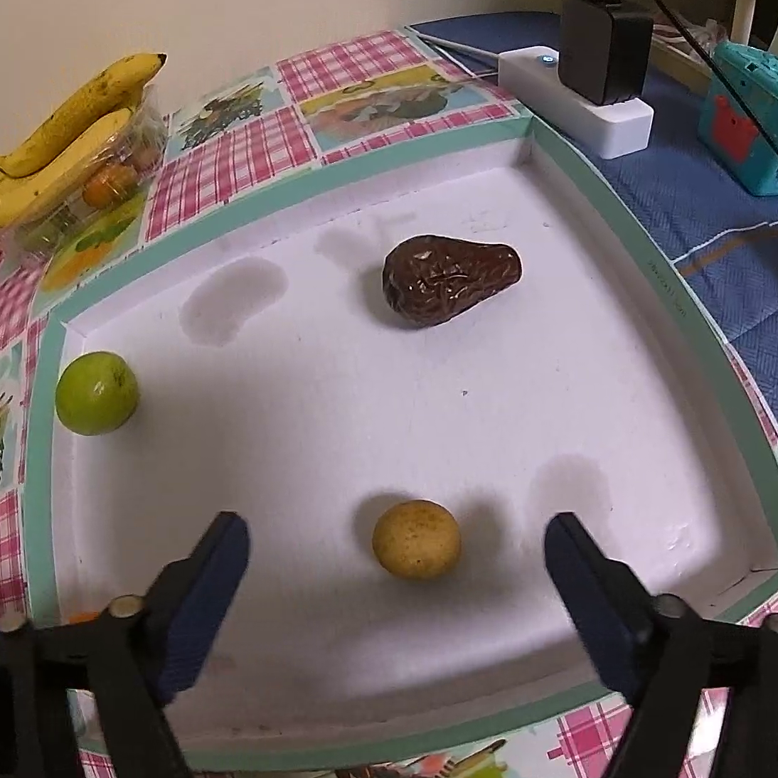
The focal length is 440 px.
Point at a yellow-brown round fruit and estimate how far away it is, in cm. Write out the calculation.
Location: (415, 539)
Edges: (371, 540), (461, 540)
Span in pixels = 461 - 371 = 90 px
Physical span ~ 2.7 cm
Depth = focal length * physical span / span in pixels = 440 * 2.7 / 90 = 13.2 cm
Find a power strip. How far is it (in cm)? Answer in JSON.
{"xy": [569, 118], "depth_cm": 20.9}
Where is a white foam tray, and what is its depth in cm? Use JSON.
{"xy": [325, 425], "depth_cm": 16.4}
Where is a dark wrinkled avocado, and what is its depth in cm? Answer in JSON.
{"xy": [451, 279], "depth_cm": 14.8}
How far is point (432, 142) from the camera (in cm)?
18.5
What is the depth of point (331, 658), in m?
0.131
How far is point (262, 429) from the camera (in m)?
0.168
